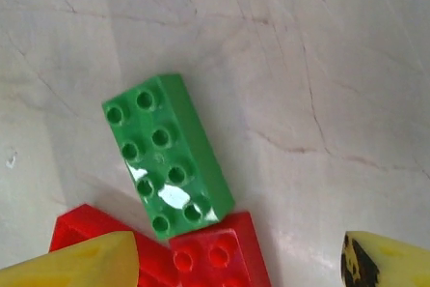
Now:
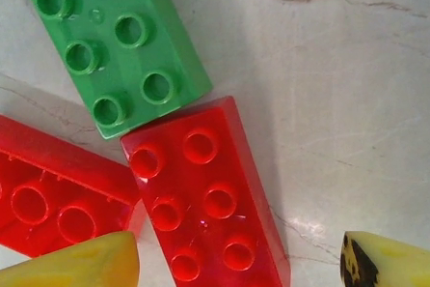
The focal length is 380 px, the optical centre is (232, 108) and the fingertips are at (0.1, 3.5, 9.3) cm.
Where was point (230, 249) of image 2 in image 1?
out of view
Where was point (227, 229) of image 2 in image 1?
out of view
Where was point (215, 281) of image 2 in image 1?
out of view
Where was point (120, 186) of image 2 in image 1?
[167, 272]
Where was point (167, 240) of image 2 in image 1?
out of view
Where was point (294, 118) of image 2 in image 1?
[292, 232]
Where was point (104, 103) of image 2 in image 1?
[159, 219]
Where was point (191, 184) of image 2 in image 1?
[213, 279]
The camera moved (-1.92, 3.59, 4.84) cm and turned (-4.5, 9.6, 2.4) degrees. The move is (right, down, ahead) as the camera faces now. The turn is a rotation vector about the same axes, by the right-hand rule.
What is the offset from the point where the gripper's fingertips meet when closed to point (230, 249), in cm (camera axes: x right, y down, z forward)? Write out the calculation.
In image 1: out of view, so can't triangulate
Estimated depth ≈ 10.6 cm
Right of the camera = (x − centre x) × depth ÷ focal length = (230 − 232) × 10.6 ÷ 380 = -0.1 cm
Down from the camera = (y − centre y) × depth ÷ focal length = (249 − 108) × 10.6 ÷ 380 = 3.9 cm
Offset = (right, down, depth) − fingertips = (-0.1, 3.9, 10.6) − (0.1, 3.5, 9.3) = (-0.2, 0.4, 1.3) cm
Would closing now pinch that exact spot? maybe
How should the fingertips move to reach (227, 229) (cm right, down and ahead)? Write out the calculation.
In image 1: out of view, so can't triangulate
Estimated depth ≈ 10.5 cm
Right of the camera = (x − centre x) × depth ÷ focal length = (227 − 232) × 10.5 ÷ 380 = -0.1 cm
Down from the camera = (y − centre y) × depth ÷ focal length = (229 − 108) × 10.5 ÷ 380 = 3.3 cm
Offset = (right, down, depth) − fingertips = (-0.1, 3.3, 10.5) − (0.1, 3.5, 9.3) = (-0.2, -0.2, 1.2) cm
Would closing now pinch that exact spot? maybe
